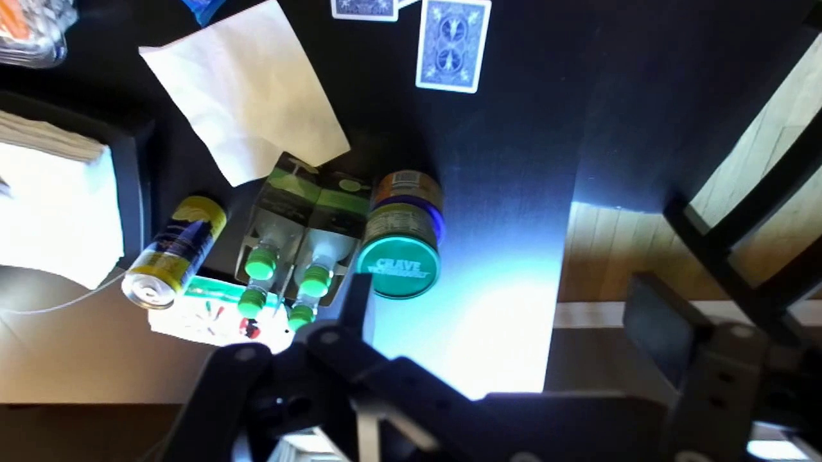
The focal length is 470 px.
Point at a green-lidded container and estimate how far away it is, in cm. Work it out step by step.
Pixel: (398, 255)
Endpoints: (398, 203), (398, 298)
Size in pixels = 298 - 203 = 95 px
True size ~ 9.8 cm
Distance = focal length * true size / size in pixels = 470 * 9.8 / 95 = 48.5 cm
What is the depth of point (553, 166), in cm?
52.9
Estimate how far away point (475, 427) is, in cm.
7.8
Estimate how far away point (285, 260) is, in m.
0.466
